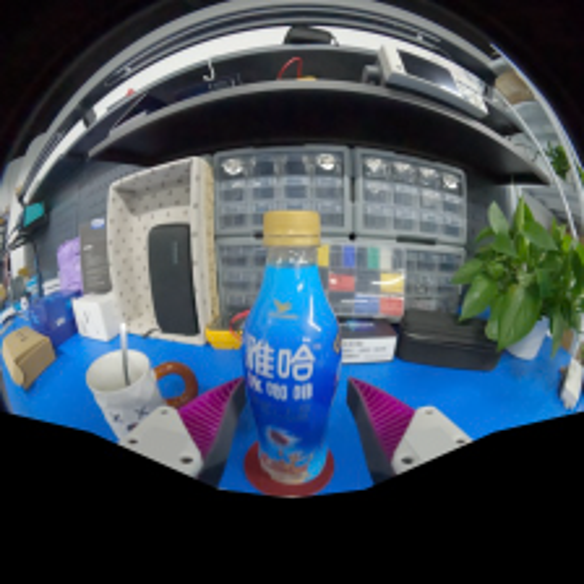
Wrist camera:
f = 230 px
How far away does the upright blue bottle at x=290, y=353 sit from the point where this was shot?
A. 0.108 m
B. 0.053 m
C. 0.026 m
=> A. 0.108 m
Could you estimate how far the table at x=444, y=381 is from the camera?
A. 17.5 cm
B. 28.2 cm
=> B. 28.2 cm
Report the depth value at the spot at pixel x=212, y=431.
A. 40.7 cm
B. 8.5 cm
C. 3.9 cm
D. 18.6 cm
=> B. 8.5 cm
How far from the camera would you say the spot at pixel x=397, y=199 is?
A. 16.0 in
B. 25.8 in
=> A. 16.0 in
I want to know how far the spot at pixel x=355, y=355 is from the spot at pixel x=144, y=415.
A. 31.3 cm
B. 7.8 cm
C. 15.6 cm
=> A. 31.3 cm
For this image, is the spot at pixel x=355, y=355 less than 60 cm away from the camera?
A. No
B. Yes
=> B. Yes
